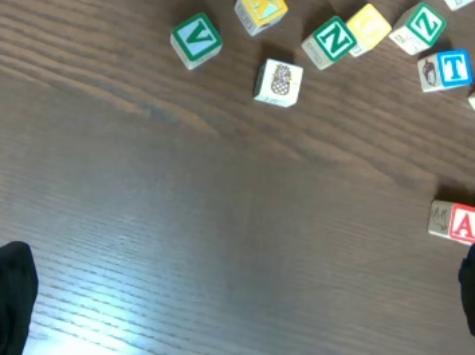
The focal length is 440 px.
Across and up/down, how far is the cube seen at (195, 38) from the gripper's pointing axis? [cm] left: 3.7 cm, down: 2.3 cm
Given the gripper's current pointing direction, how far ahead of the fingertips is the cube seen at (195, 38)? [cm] 25.6 cm
